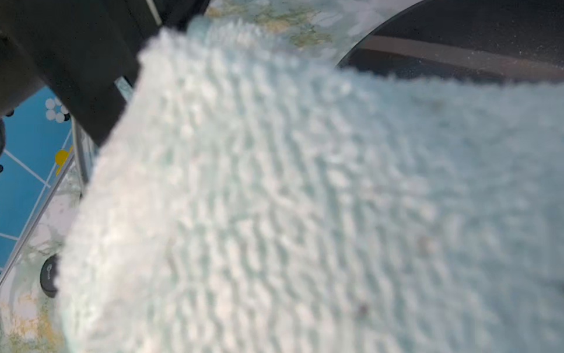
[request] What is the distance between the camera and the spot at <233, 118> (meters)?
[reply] roughly 0.052 m
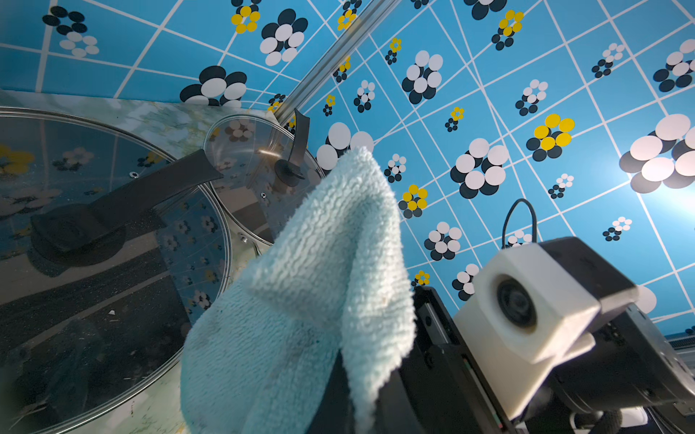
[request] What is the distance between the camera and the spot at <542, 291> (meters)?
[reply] roughly 0.094 m
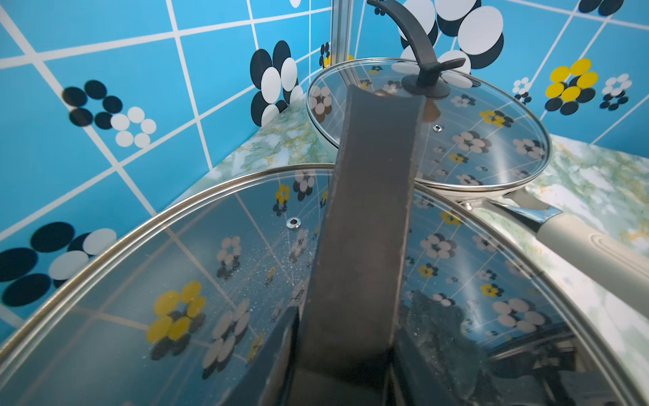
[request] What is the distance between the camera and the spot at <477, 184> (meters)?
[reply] roughly 0.186 m
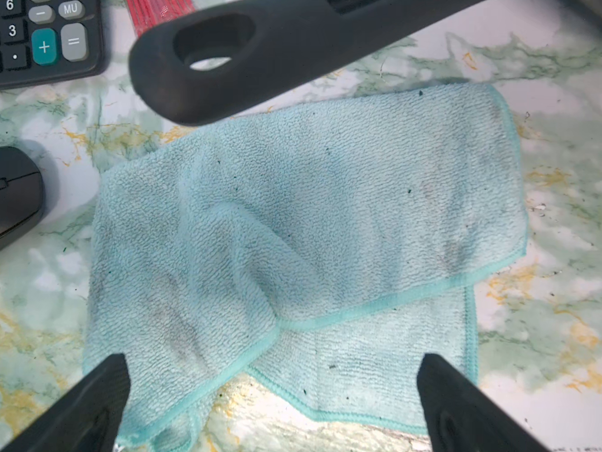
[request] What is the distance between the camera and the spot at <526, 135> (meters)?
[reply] roughly 0.200 m
